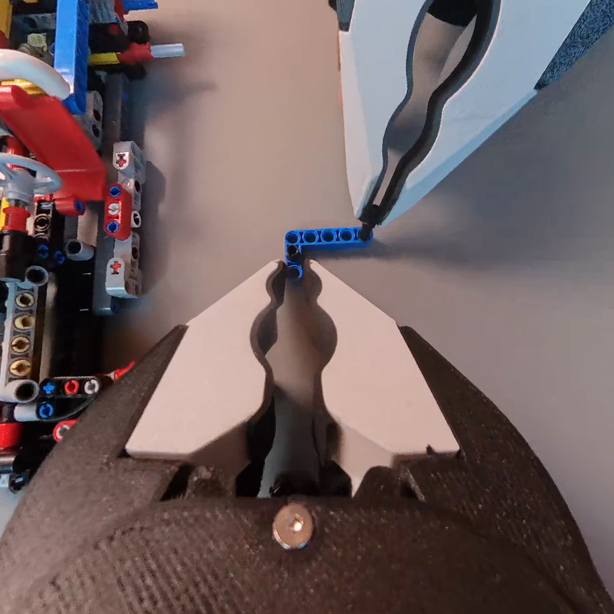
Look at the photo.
### Depth of the point at (70, 78) from the viewer in millimeters? Use a full sentence.
Relative to the camera, the point at (70, 78) sits at a depth of 118 mm.

### What's the depth of the point at (143, 77) in this frame in millimeters? Use a full sentence.
From the viewpoint of this photo, the point at (143, 77) is 165 mm away.

### From this vantage point, how far off is the point at (133, 426) in millimeters? Use a full sentence.
From where the picture was taken, the point at (133, 426) is about 68 mm away.

### Estimate how far the point at (291, 329) lies from the point at (143, 77) in the physical scene. Use millimeters. Use a full sentence.
The point at (143, 77) and the point at (291, 329) are 149 mm apart.

### Checking: how far is the point at (272, 66) from my camera right now in millimeters? Use a full sentence.
The distance between the camera and the point at (272, 66) comes out to 170 mm.

### Distance of the point at (296, 475) from camera < 300 mm? True or false?
True

